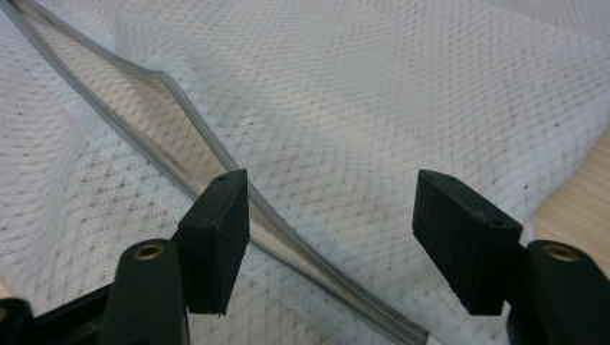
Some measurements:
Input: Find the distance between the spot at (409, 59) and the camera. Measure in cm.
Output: 21.2 cm
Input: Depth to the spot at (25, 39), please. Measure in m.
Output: 0.191 m
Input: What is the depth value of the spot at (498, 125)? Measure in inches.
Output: 6.8 in
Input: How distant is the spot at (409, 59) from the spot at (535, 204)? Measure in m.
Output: 0.122 m
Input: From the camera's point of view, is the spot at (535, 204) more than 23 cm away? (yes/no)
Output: No
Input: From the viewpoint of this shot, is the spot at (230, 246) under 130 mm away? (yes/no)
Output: Yes
